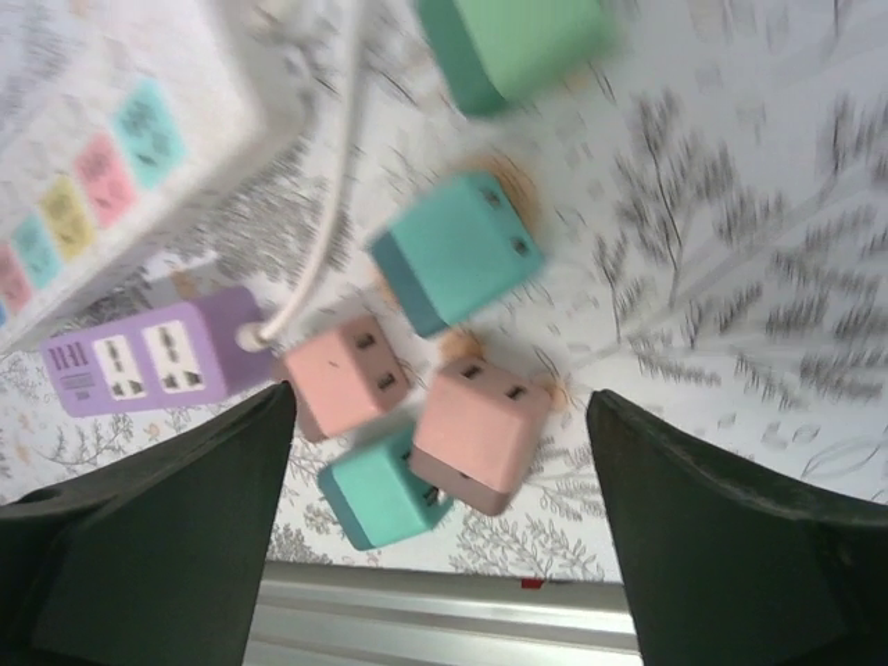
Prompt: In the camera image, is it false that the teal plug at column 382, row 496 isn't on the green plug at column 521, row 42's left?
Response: yes

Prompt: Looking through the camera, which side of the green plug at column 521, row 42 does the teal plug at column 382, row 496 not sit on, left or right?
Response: right

